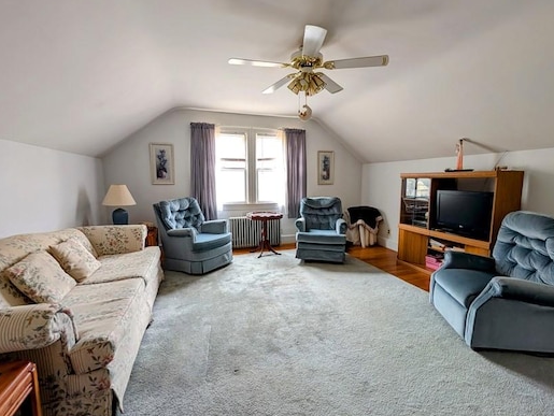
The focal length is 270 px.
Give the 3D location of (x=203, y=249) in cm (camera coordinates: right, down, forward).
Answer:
(-96, 56, 362)

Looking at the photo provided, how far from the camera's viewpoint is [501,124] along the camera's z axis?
281 cm

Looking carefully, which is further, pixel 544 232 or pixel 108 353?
pixel 544 232

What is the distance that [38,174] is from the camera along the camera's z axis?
2.77 metres

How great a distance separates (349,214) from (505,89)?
10.7 feet

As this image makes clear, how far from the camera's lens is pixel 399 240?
4.26 m

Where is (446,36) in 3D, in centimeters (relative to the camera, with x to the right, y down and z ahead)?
(138, -139, 215)

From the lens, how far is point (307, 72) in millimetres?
2364

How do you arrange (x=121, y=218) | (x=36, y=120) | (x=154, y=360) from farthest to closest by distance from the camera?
(x=121, y=218) → (x=36, y=120) → (x=154, y=360)

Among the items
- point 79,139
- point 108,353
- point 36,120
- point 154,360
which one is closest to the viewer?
point 108,353

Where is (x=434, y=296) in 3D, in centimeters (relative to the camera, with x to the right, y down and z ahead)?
(155, 87, 259)

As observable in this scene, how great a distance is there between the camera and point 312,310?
2.70 meters

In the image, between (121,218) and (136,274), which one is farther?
(121,218)

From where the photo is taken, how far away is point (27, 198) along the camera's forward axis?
2.58m

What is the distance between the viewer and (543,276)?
6.64 feet

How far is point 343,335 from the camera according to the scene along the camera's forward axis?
2.26m

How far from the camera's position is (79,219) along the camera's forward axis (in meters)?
3.68

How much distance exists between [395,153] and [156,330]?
435cm

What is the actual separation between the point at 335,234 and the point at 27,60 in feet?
11.8

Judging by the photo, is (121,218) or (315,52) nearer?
(315,52)

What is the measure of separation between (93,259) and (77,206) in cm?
141

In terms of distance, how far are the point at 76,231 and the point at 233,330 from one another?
6.51ft

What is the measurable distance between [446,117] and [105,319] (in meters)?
3.86
